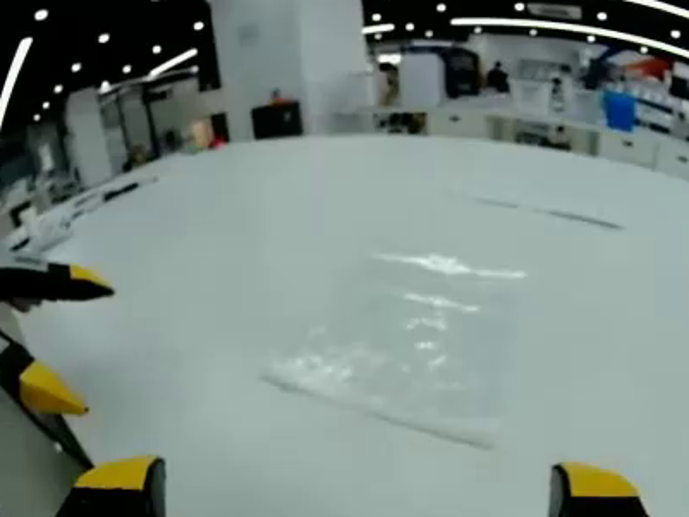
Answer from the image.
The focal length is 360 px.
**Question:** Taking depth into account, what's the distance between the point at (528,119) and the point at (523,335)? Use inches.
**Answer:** Roughly 84.2 in

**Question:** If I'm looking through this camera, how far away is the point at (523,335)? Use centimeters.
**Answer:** Roughly 26.3 cm

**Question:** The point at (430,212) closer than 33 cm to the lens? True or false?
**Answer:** False

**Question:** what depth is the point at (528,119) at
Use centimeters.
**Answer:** Roughly 192.0 cm

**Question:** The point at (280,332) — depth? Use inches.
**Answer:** Roughly 11.8 in

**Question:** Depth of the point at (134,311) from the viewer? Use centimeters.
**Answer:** Roughly 35.3 cm

